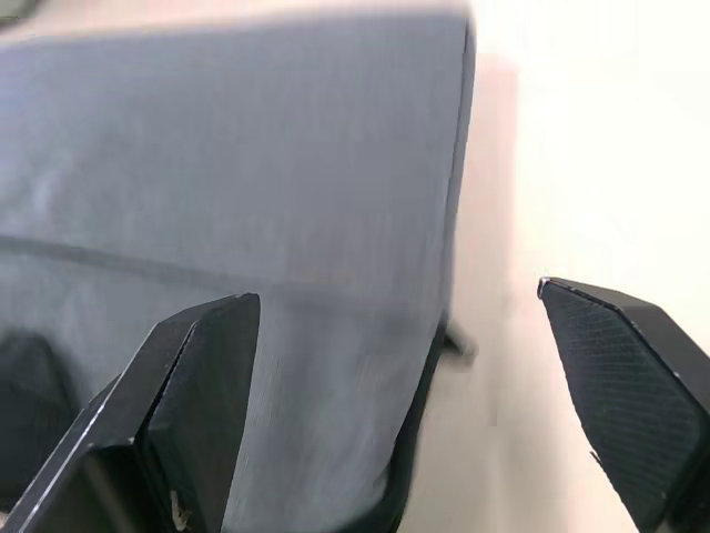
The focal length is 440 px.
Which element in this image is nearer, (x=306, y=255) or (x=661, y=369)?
(x=661, y=369)

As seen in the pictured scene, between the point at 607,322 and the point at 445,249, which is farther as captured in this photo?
the point at 445,249

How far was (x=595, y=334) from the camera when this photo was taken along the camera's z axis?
0.262 feet

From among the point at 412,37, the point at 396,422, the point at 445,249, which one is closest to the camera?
the point at 396,422

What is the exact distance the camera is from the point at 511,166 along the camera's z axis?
22.3 cm

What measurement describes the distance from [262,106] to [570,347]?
0.190 metres

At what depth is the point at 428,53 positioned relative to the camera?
23.4 centimetres

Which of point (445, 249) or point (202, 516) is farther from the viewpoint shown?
point (445, 249)

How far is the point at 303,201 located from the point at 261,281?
0.042 m

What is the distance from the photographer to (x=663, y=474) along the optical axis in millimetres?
63

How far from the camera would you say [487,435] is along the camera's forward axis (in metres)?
0.157

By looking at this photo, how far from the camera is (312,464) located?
130 mm

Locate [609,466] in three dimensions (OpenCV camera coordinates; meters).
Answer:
(0.045, 0.035, 0.077)

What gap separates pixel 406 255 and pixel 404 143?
6.3 cm

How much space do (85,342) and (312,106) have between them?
0.147 meters

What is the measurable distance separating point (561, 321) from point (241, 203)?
0.141 m

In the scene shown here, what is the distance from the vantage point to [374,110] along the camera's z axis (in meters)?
0.217

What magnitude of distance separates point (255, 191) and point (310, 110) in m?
0.056

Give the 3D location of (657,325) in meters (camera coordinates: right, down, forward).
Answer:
(0.049, 0.009, 0.070)

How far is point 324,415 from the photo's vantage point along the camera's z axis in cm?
13.9

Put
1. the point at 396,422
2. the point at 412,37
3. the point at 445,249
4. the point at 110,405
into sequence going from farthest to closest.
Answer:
the point at 412,37 > the point at 445,249 > the point at 396,422 > the point at 110,405

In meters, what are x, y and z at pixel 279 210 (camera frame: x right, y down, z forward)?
(-0.033, -0.024, 0.188)

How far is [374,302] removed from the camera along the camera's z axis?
0.161 meters
